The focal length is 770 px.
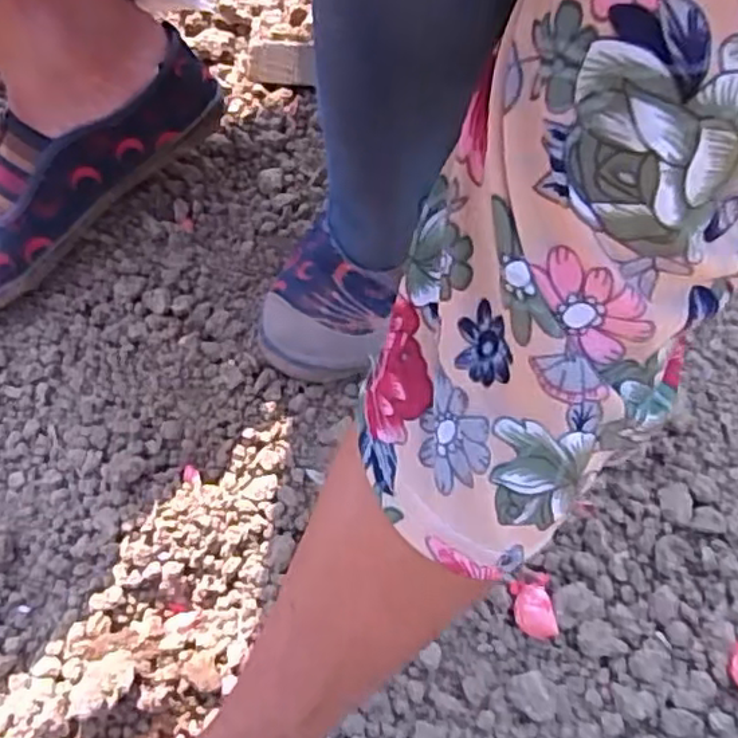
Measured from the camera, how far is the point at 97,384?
17.99 inches

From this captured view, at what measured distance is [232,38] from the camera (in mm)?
578

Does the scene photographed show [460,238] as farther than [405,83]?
No

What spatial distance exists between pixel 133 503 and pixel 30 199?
0.188 metres

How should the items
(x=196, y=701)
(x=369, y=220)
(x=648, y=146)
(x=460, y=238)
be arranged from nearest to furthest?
(x=648, y=146) → (x=460, y=238) → (x=369, y=220) → (x=196, y=701)

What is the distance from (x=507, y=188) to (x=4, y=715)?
0.359m

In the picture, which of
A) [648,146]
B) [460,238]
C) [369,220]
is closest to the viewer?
[648,146]

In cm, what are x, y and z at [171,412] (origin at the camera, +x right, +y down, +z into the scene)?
(-12.0, 2.6, 45.2)

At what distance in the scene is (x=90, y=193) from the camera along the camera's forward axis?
460mm

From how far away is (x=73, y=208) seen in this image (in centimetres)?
45.6

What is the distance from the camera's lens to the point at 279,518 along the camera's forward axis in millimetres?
433

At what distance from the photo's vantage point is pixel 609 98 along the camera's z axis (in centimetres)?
15.4

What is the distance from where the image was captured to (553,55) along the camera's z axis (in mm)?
158

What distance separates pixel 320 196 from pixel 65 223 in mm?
170

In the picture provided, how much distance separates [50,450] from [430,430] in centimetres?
30.5

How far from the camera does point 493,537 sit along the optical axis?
0.225 meters

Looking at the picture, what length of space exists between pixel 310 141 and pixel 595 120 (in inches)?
16.57

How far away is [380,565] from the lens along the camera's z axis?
23.9 cm

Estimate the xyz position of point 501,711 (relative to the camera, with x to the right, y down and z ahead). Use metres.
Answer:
(0.066, 0.176, 0.403)

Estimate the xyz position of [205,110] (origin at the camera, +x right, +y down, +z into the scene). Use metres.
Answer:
(-0.105, -0.164, 0.482)

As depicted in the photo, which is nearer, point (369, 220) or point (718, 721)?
point (369, 220)

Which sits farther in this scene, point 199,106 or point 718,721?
point 199,106

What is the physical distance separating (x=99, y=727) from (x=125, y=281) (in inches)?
10.28
